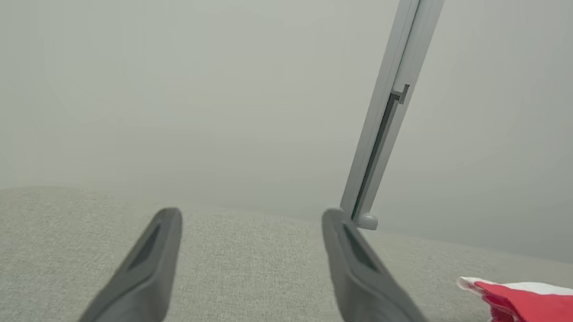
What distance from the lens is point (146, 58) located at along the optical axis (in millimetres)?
679

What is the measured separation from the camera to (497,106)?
702 millimetres

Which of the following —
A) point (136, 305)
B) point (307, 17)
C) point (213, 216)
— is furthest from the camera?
point (307, 17)

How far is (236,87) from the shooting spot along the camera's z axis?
27.40 inches

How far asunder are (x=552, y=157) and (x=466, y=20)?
315 millimetres

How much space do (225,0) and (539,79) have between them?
55.7 centimetres

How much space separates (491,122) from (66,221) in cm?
70.5

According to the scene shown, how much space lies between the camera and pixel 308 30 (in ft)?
2.164

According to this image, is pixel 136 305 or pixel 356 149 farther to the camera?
pixel 356 149

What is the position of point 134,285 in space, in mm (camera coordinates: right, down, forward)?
(-31, 25, 73)

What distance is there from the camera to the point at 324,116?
2.336 ft

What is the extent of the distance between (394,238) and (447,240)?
0.413m

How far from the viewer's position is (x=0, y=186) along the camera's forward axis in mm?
779

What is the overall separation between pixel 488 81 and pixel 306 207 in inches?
15.75

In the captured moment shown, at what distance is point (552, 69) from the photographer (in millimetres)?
676

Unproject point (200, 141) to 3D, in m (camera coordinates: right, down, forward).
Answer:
(-0.171, -0.038, 0.734)

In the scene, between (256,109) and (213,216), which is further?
(256,109)

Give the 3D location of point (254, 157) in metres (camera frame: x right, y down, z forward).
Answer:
(-0.065, -0.006, 0.744)

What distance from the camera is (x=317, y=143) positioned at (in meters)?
0.731

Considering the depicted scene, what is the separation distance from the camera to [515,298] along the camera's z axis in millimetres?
256

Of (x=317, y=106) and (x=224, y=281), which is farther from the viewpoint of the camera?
(x=317, y=106)

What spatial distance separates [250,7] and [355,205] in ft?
1.412

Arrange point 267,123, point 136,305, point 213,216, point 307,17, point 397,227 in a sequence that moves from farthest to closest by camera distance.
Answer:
point 397,227, point 267,123, point 307,17, point 213,216, point 136,305
